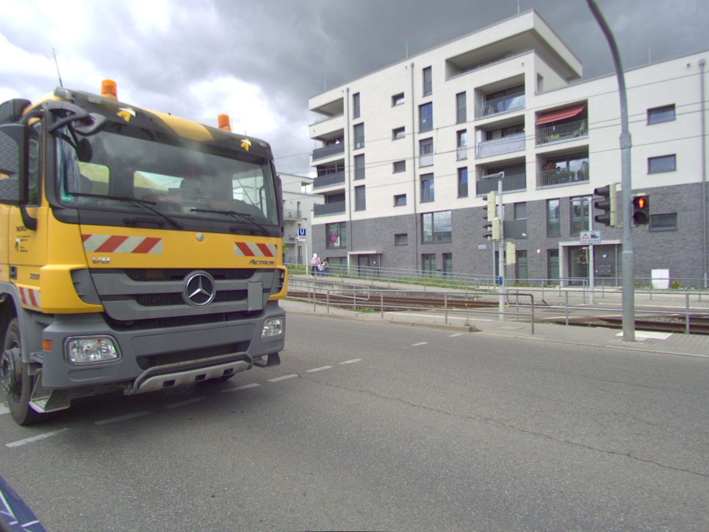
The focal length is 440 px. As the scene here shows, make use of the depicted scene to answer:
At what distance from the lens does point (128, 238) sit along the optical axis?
3.95 metres

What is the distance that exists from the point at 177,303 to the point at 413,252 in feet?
113

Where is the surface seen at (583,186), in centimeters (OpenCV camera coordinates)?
(1490, -502, 2906)

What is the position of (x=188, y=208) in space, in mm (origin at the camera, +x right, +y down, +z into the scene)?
(-1694, -574, 4483)

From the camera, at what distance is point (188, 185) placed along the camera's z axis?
18.2 feet

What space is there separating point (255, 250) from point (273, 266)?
0.32 m

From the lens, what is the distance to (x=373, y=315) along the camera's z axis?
14558 millimetres

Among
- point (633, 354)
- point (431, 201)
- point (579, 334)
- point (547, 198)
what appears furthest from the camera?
point (431, 201)

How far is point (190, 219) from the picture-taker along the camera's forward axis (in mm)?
4362

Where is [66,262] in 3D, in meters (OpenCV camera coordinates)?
(-2.38, -0.03, 3.61)

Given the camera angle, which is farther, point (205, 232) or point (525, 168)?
point (525, 168)

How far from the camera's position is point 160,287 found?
413cm

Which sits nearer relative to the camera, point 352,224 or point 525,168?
point 525,168

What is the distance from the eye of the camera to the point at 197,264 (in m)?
4.43

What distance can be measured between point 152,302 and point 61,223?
1.00 meters

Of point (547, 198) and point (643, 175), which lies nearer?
point (643, 175)

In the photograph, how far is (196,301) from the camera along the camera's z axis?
4.41m

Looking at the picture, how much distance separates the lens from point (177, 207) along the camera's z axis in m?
4.38

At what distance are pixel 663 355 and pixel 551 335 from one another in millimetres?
2410

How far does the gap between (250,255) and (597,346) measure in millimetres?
6697

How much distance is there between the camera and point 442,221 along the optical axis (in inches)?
1613

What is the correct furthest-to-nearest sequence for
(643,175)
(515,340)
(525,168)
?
(525,168) > (643,175) > (515,340)

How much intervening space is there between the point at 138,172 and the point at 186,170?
643mm
